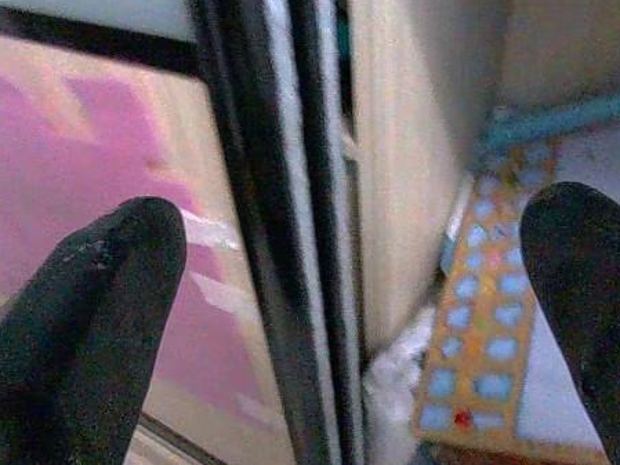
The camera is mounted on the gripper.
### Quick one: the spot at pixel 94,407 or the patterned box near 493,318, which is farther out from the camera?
patterned box near 493,318

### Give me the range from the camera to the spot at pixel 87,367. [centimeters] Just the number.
6.6

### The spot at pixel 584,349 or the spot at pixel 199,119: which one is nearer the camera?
spot at pixel 584,349

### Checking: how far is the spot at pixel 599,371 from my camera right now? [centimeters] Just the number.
7.8

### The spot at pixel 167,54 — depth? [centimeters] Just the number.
25.8

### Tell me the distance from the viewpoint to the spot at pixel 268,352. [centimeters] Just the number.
42.2

